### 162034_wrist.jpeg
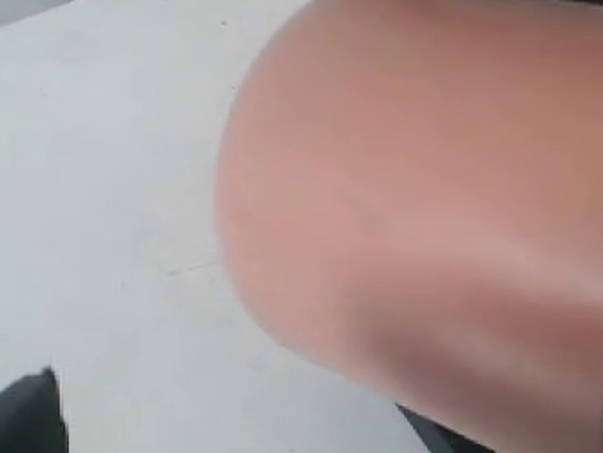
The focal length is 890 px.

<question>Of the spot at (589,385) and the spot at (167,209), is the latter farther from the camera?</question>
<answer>yes</answer>
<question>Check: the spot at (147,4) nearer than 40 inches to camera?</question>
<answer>yes</answer>
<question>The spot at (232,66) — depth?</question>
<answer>22.1 inches</answer>
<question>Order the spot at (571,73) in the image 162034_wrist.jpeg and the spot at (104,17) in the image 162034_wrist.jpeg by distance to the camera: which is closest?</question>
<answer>the spot at (571,73) in the image 162034_wrist.jpeg</answer>
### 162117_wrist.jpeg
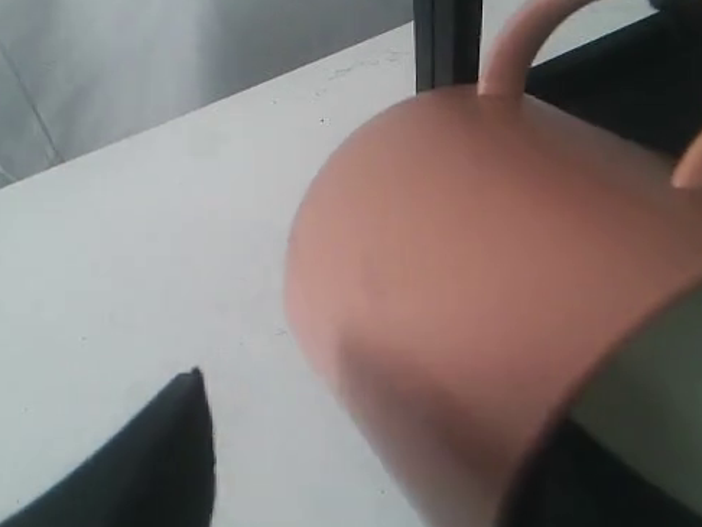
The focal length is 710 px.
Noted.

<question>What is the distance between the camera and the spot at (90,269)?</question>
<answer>19.0 inches</answer>
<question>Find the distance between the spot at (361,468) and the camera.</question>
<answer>14.3 inches</answer>
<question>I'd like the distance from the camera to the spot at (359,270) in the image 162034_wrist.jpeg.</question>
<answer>5.9 inches</answer>
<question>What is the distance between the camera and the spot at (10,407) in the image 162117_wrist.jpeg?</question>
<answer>16.2 inches</answer>
